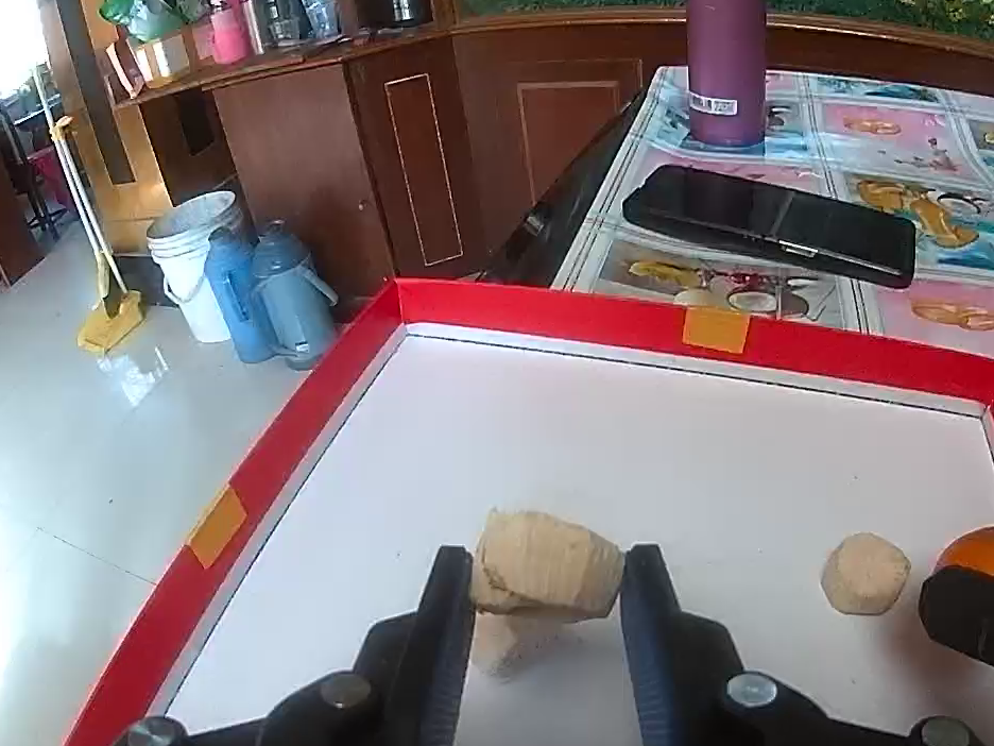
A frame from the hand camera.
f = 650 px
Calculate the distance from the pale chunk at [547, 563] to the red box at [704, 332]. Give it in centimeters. Roughly 15cm
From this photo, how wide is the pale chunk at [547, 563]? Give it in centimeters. Roughly 2cm
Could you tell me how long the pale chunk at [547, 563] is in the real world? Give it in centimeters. Roughly 3cm
